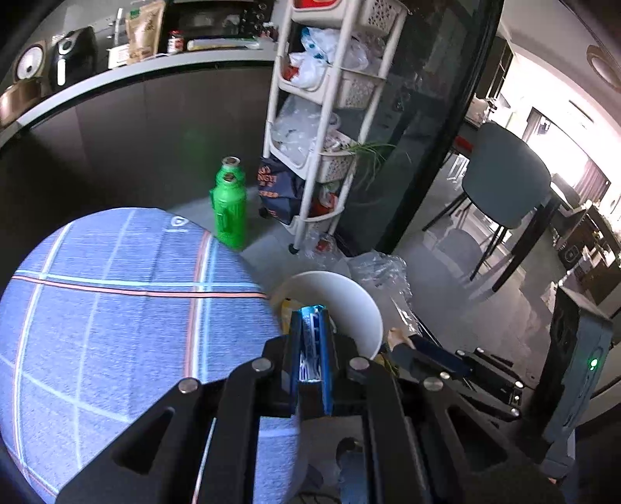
Query: Give me the range from the camera to the surface at [280, 255]. Report lengths in millimetres. Tell me briefly.
Result: 1048 millimetres or so.
Query: Compute the depth of the bin at [373, 310] in camera coordinates. Report lengths in millimetres. Tell me briefly.
Result: That's 411 millimetres.
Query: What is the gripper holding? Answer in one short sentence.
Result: It is holding a thin, shiny blue and silver item that looks like a wrapper or packet.
Query: How far off is the thin wrapper at [311, 337] from whoever took this picture (millimetres)? Tell me briefly.
Result: Somewhere near 118 millimetres.
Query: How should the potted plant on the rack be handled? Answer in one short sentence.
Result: Hold it by its base and keep it upright so the thin leaves aren't bent.
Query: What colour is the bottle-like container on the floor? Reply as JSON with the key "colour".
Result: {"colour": "green"}
